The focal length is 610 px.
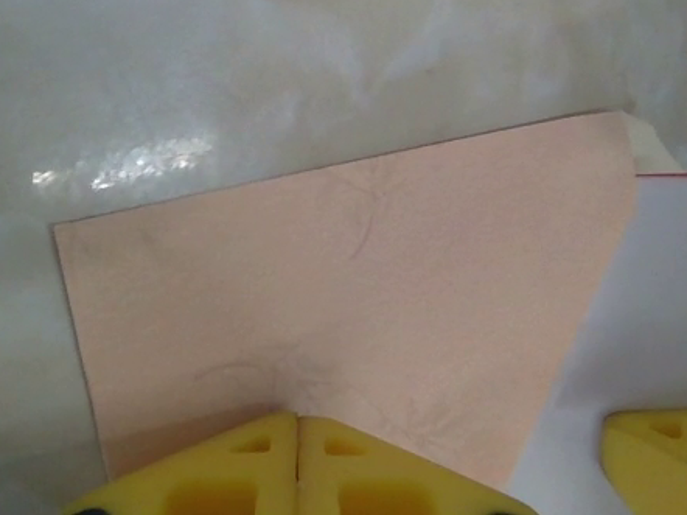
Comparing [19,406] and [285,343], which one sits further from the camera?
[285,343]

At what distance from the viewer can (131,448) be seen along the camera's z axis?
0.266ft

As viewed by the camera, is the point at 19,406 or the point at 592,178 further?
the point at 592,178

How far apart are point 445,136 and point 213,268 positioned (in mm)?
48

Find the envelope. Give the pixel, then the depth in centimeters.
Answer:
[350,282], 9.8 centimeters

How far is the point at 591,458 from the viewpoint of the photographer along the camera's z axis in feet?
0.45

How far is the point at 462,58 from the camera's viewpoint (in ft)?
0.35

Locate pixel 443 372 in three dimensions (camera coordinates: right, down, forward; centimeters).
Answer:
(1.7, 2.0, 11.1)

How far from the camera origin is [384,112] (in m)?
0.10

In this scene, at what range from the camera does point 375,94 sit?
97 mm

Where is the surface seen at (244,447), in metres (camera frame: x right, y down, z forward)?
(-0.013, 0.025, 0.082)

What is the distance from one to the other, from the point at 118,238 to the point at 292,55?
0.04 meters

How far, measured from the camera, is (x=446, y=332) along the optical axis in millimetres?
111

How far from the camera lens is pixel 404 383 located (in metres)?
0.11

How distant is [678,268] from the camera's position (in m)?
0.13

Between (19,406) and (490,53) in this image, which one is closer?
(19,406)

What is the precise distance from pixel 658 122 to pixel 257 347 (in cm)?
11.3

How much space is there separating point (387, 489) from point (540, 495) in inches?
2.84
